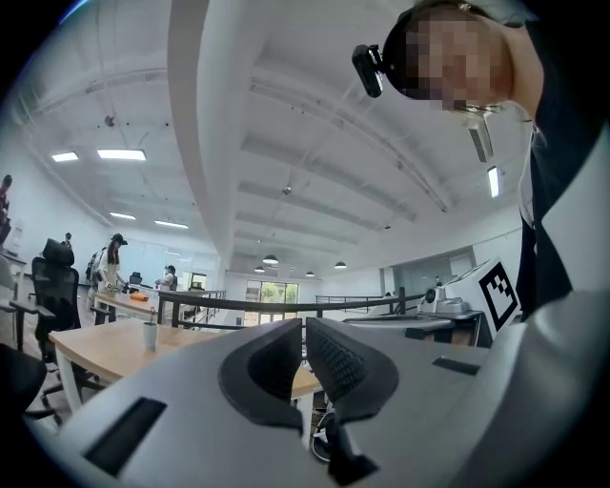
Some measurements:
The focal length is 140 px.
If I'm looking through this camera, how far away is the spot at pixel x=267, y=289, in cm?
625.2 cm.
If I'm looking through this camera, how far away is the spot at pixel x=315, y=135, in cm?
221.3 cm.
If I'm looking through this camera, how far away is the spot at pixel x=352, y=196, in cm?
393.1 cm.
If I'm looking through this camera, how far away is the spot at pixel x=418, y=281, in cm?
534.8 cm.
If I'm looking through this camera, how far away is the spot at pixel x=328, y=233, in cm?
608.5 cm.
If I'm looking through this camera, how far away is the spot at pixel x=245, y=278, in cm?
628.5 cm.
